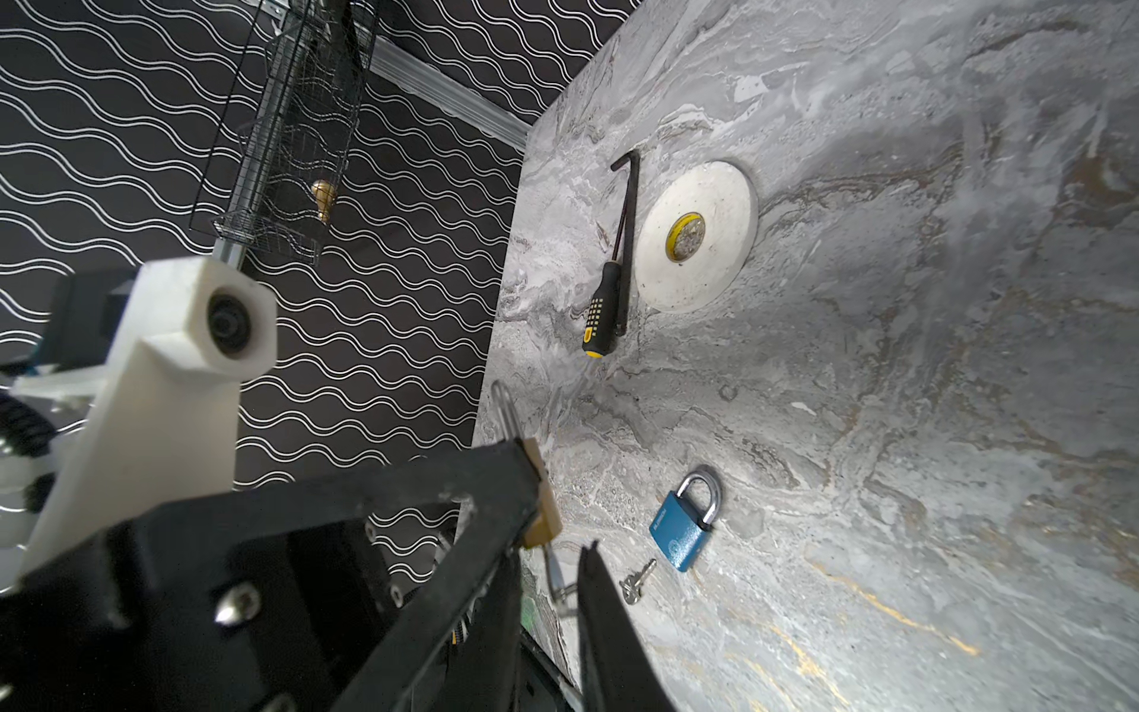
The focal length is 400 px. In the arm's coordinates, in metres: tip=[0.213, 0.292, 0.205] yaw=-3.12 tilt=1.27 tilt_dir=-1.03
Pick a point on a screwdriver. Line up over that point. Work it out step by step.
Screwdriver: pixel (607, 315)
Going straight down, the gripper lands at: (545, 573)
Offset right in the image ~ -0.156 m, after correcting for the viewing angle (in raw pixels, the point is right of the landing spot)
Offset up in the image ~ 0.213 m
Image right, in the arm's axes = (cos(yaw), sin(yaw)) = (cos(-3.12), sin(-3.12)) = (-1.000, -0.022)
Image up, in the arm's axes = (-sin(yaw), cos(yaw)) = (0.022, -1.000)
Move = offset right * image right + offset up * image up = -0.156 * (-1.000, -0.022) + 0.213 * (0.022, -1.000) = (0.161, -0.210) m
New position = tip + move = (0.213, 0.292) + (0.161, -0.210) = (0.374, 0.082) m
Distance to move = sqrt(0.161**2 + (-0.210)**2) = 0.265 m
Lined up already (within 0.02 m)? 0.265 >= 0.02, so no
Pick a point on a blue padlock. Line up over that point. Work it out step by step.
Blue padlock: pixel (682, 527)
Going straight down, the gripper lands at: (545, 573)
Offset right in the image ~ -0.110 m, after correcting for the viewing angle (in raw pixels, the point is right of the landing spot)
Offset up in the image ~ 0.028 m
Image right, in the arm's axes = (cos(yaw), sin(yaw)) = (cos(-3.12), sin(-3.12)) = (-1.000, -0.022)
Image up, in the arm's axes = (-sin(yaw), cos(yaw)) = (0.022, -1.000)
Move = offset right * image right + offset up * image up = -0.110 * (-1.000, -0.022) + 0.028 * (0.022, -1.000) = (0.111, -0.026) m
New position = tip + move = (0.213, 0.292) + (0.111, -0.026) = (0.324, 0.266) m
Distance to move = sqrt(0.111**2 + (-0.026)**2) = 0.114 m
Lined up already (within 0.02 m)? 0.114 >= 0.02, so no
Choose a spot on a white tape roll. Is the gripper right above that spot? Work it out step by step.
White tape roll: pixel (713, 191)
Going straight down, the gripper lands at: (545, 573)
Offset right in the image ~ -0.027 m, after correcting for the viewing angle (in raw pixels, the point is right of the landing spot)
Offset up in the image ~ 0.255 m
Image right, in the arm's axes = (cos(yaw), sin(yaw)) = (cos(-3.12), sin(-3.12)) = (-1.000, -0.022)
Image up, in the arm's axes = (-sin(yaw), cos(yaw)) = (0.022, -1.000)
Move = offset right * image right + offset up * image up = -0.027 * (-1.000, -0.022) + 0.255 * (0.022, -1.000) = (0.033, -0.254) m
New position = tip + move = (0.213, 0.292) + (0.033, -0.254) = (0.246, 0.038) m
Distance to move = sqrt(0.033**2 + (-0.254)**2) = 0.256 m
Lined up (within 0.02 m)? 0.256 >= 0.02, so no
